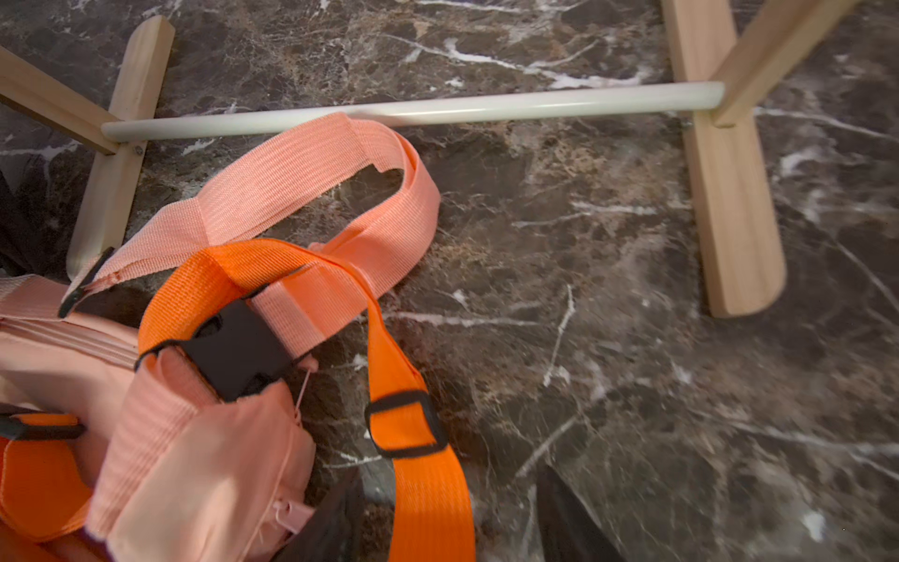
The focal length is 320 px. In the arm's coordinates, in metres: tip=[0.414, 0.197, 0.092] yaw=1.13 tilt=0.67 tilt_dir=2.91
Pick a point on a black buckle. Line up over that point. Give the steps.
Black buckle: at (239, 351)
Spot straight below the gripper: (480, 409)
Gap right in the picture: about -0.117 m
Gap up in the picture: about 0.030 m
Picture right, in the arm's axes = (cos(yaw), sin(yaw)) = (cos(1.13), sin(1.13)) = (0.427, 0.904)
Picture up, in the arm's axes = (-sin(yaw), cos(yaw)) = (-0.904, 0.427)
Move = gap right * picture right + gap up * picture up = -0.117 * (0.427, 0.904) + 0.030 * (-0.904, 0.427) = (-0.077, -0.093) m
Goal = tip + move = (0.414, 0.197) + (-0.077, -0.093) = (0.337, 0.104) m
Length of the move = sqrt((-0.077)^2 + (-0.093)^2) = 0.121 m
Lined up before the move (within 0.02 m)? 0.121 >= 0.02, so no
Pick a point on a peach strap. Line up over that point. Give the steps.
Peach strap: at (302, 174)
Spot straight below the gripper: (480, 409)
Gap right in the picture: about -0.111 m
Gap up in the picture: about 0.133 m
Picture right, in the arm's axes = (cos(yaw), sin(yaw)) = (cos(1.13), sin(1.13)) = (0.427, 0.904)
Picture up, in the arm's axes = (-sin(yaw), cos(yaw)) = (-0.904, 0.427)
Move = gap right * picture right + gap up * picture up = -0.111 * (0.427, 0.904) + 0.133 * (-0.904, 0.427) = (-0.168, -0.044) m
Goal = tip + move = (0.414, 0.197) + (-0.168, -0.044) = (0.246, 0.153) m
Length of the move = sqrt((-0.168)^2 + (-0.044)^2) = 0.174 m
Lined up before the move (within 0.02 m)? 0.174 >= 0.02, so no
